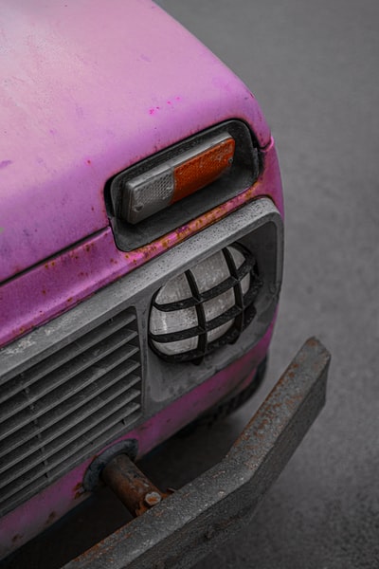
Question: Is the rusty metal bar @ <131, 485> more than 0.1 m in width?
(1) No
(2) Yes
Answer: 1

